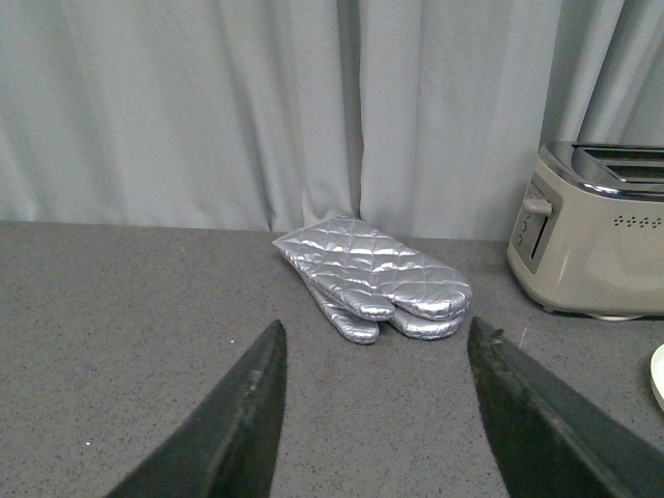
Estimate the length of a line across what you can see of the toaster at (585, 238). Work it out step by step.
Actual size ~ 22.6 cm
Edges: (585, 143), (585, 313)
Apparent size = 313 - 143 = 170 px
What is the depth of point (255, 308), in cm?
54.3
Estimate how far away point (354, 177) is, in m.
0.66
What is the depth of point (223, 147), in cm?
63.4
